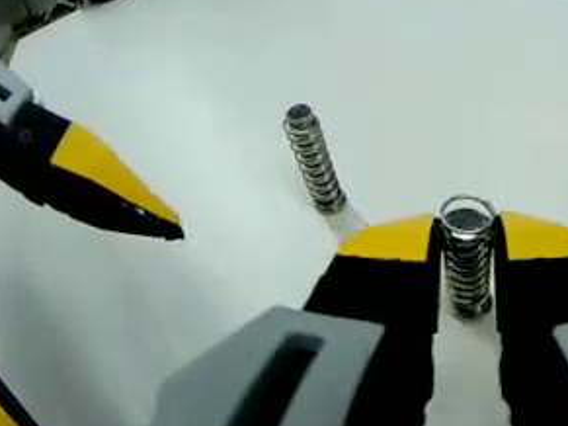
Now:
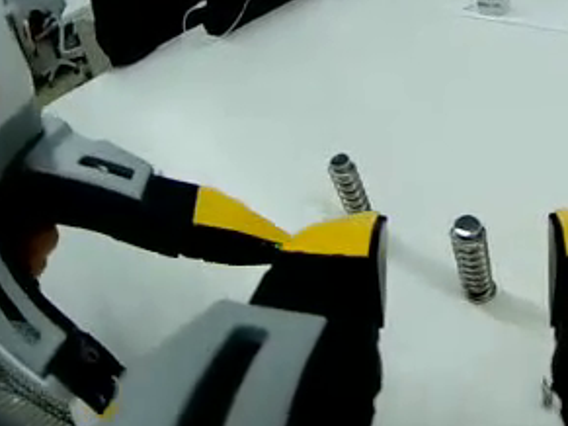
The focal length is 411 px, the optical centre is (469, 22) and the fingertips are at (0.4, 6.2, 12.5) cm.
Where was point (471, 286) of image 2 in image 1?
[459, 297]
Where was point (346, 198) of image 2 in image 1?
[305, 163]
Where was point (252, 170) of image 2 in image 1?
[210, 115]
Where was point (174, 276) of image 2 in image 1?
[96, 239]
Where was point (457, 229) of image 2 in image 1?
[452, 228]
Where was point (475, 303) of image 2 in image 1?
[465, 321]
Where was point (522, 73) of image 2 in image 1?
[535, 34]
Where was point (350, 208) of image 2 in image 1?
[309, 176]
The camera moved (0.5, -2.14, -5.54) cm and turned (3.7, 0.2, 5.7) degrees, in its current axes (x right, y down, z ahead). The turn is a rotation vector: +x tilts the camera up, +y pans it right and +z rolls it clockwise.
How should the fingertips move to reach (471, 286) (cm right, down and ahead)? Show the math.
Match in image 1: (459, 297)
Lens distortion: noticeable, but triangulation still works here
Without the rotation = (459, 297) rotated by (-3.7, -0.2, -5.7) degrees = (487, 337)
Parallax in y = 337 - 286 = 51 px
Pixels from centre = 337 - 22 = 315 px
Depth = (focal length × move down - pixels from centre × move ahead) / parallax = (411 × (-2.14) - 315 × (-5.54)) / 51 = (-879.54 - (-1745.1)) / 51 = 865.56 / 51 = 17.0 cm
Right of the camera ≈ 0.1 cm
Down from the camera ≈ 12.8 cm
From the fingertips = (right, down, depth) - fingertips = (0.1, 12.8, 17.0) - (0.4, 6.2, 12.5) = (-0.3, 6.6, 4.5) cm
Between the fingers? no
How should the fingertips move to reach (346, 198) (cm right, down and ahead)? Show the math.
Match in image 1: (305, 163)
Lens distortion: noticeable, but triangulation still works here
Without the rotation = (305, 163) rotated by (-3.7, -0.2, -5.7) degrees = (316, 210)
Parallax in x = 316 - 346 = -30 px
Pixels from centre = 316 - 469 = -153 px
Depth = (focal length × move right - pixels from centre × move ahead) / parallax = (411 × 0.5 - (-153) × (-5.54)) / (-30) = (205.5 - 847.62) / (-30) = -642.12 / (-30) = 21.4 cm
Right of the camera ≈ -7.1 cm
Down from the camera ≈ 10.2 cm
From the fingertips = (right, down, depth) - fingertips = (-7.1, 10.2, 21.4) - (0.4, 6.2, 12.5) = (-7.5, 4.0, 8.9) cm
Between the fingers? no
